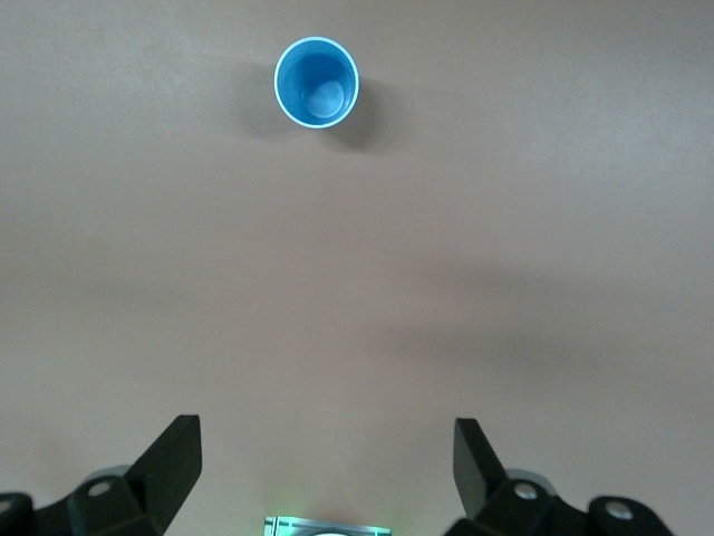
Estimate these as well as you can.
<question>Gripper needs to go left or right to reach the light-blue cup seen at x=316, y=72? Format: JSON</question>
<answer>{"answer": "left"}</answer>
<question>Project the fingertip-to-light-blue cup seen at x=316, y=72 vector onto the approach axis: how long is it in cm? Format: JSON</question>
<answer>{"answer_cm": 34.3}</answer>
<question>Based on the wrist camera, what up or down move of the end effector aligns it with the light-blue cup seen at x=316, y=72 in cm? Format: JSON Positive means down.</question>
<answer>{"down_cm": -24.1}</answer>
